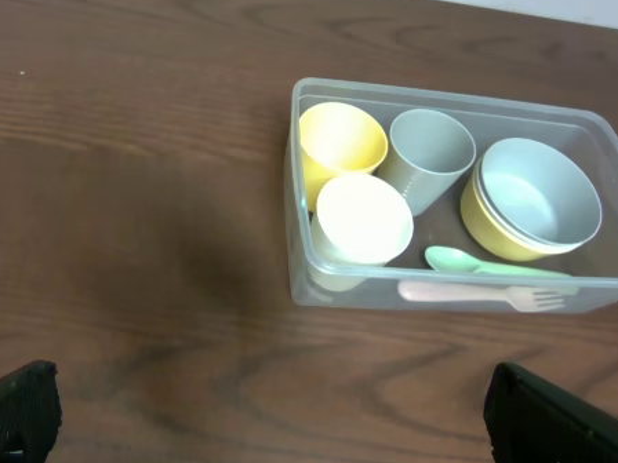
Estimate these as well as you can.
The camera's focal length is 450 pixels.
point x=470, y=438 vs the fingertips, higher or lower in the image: Lower
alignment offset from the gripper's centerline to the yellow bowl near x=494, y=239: Right 8.3 inches and down 4.6 inches
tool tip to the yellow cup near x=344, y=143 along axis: 13.1 inches
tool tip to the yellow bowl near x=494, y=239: 15.2 inches
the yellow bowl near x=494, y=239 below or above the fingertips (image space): Above
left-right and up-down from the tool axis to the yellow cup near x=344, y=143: Right 2.7 inches and down 1.4 inches
